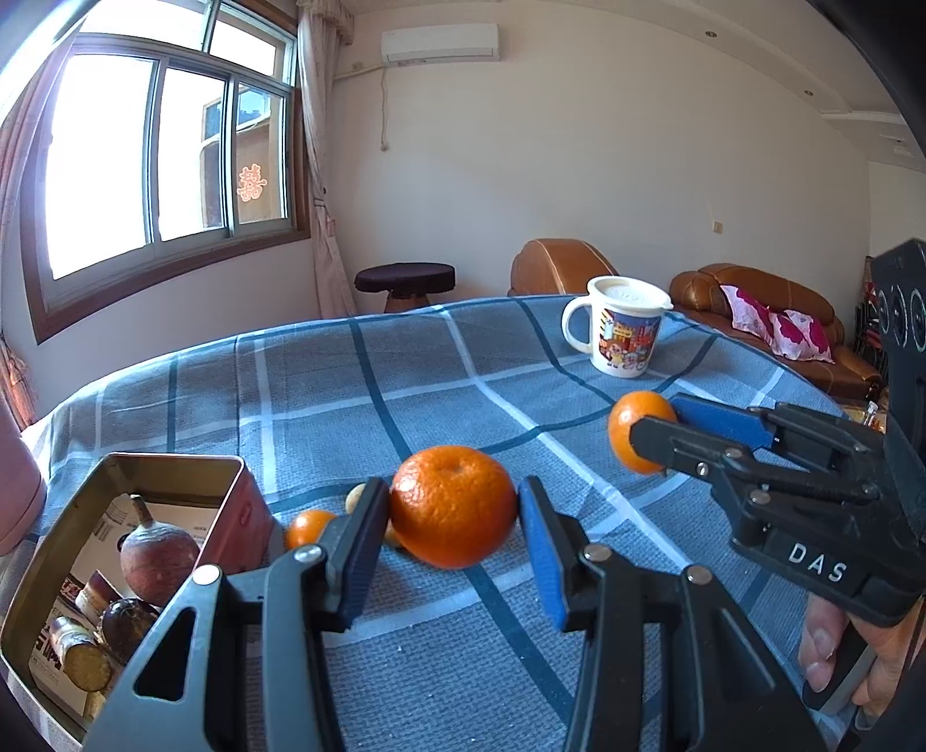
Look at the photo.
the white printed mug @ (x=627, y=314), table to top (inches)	3.7
